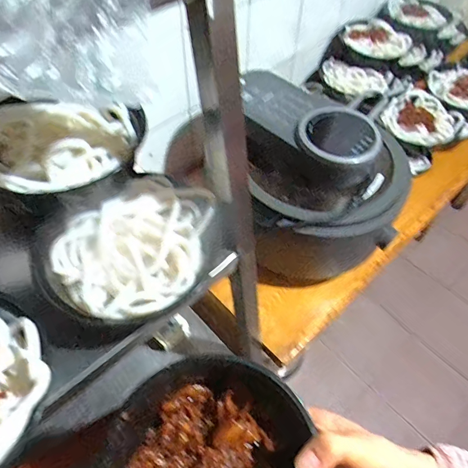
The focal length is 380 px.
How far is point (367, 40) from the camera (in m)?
0.87
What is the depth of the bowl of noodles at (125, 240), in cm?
36.8
